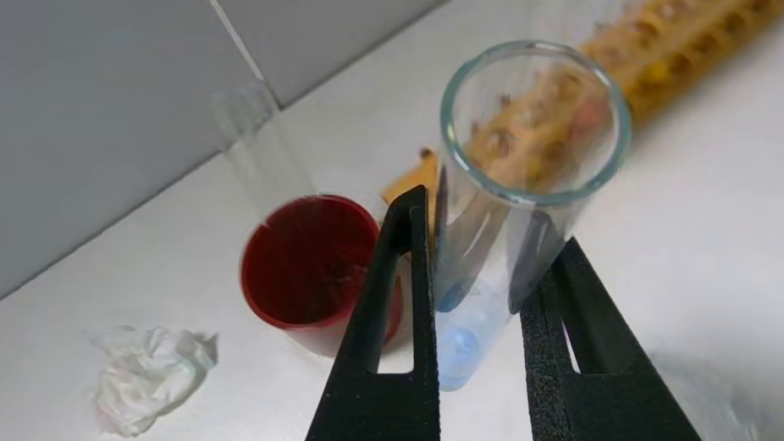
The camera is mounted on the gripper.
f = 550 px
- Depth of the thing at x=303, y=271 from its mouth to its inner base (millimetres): 79
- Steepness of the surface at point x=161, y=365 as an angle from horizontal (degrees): 39
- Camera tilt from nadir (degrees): 31
